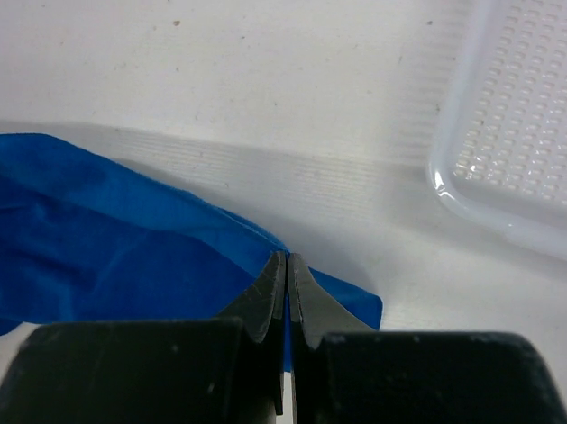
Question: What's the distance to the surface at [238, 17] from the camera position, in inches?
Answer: 13.9 in

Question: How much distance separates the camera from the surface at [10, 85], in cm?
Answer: 38.7 cm

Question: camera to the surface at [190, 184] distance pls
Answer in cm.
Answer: 35.9 cm

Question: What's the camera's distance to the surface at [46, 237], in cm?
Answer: 37.2 cm

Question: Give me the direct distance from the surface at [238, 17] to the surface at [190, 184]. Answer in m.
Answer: 0.172 m

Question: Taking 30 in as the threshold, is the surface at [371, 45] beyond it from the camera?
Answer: no

